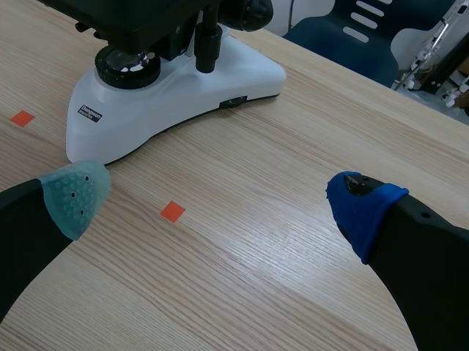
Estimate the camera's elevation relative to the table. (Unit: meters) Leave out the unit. 0.289
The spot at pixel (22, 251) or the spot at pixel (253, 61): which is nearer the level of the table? spot at pixel (253, 61)
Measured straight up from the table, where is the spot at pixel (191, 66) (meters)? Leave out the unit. 0.068
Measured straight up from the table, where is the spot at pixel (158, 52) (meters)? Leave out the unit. 0.081
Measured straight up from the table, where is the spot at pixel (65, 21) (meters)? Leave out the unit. 0.000
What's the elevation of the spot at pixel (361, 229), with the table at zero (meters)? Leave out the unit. 0.205
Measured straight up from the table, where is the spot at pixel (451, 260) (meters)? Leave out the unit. 0.232
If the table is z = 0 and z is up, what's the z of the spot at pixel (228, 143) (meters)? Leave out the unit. 0.000
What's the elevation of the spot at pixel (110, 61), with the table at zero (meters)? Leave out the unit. 0.087
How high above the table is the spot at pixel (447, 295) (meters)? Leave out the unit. 0.228
